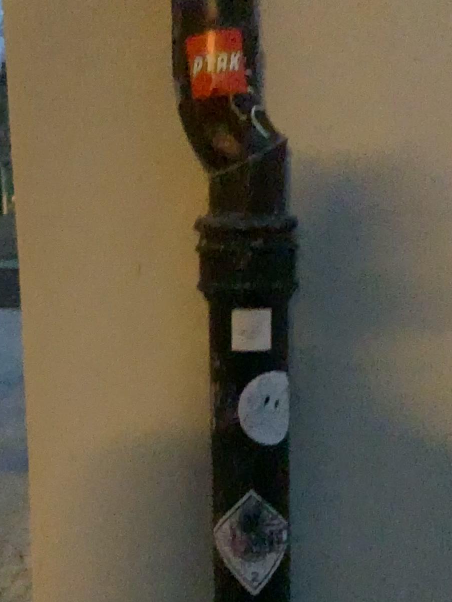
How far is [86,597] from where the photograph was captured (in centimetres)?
113

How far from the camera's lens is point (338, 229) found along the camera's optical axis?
1.04m

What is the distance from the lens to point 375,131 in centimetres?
101

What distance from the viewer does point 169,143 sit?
41.4 inches

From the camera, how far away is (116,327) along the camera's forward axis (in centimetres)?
108

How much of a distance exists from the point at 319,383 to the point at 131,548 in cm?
35

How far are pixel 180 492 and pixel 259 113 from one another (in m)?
0.52

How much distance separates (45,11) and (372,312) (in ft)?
1.88

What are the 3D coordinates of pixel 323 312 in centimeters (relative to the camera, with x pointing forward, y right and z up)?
(106, 13, -1)

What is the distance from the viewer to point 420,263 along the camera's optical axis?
103 cm

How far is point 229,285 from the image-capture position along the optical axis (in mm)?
951

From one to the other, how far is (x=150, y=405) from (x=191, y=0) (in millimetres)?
515

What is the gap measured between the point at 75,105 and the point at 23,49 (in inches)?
4.2

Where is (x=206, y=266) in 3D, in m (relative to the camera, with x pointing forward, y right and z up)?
(0.99, -0.02, 0.04)

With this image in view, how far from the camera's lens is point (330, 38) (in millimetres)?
1008

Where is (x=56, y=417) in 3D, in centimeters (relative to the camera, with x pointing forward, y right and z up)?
(111, -23, -16)

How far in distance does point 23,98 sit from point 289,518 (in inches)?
26.5

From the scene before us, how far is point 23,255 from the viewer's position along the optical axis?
1.10 meters
